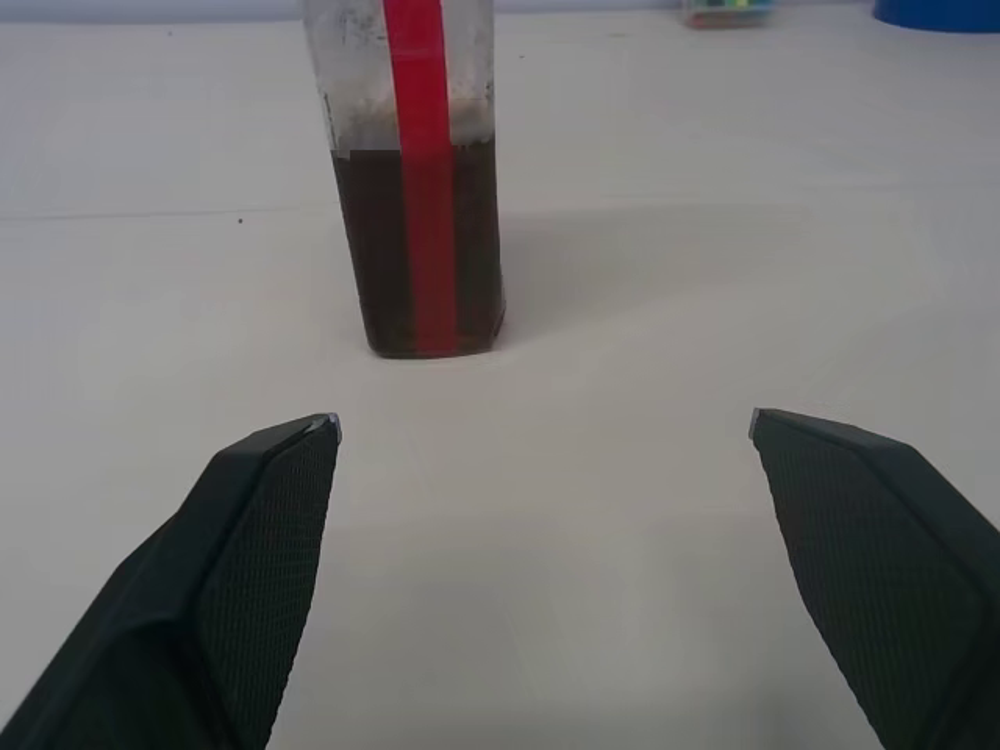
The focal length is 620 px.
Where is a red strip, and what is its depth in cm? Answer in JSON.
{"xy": [414, 22], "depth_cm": 14.3}
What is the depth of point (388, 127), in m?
0.153
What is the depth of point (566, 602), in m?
0.119
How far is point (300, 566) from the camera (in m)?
0.082
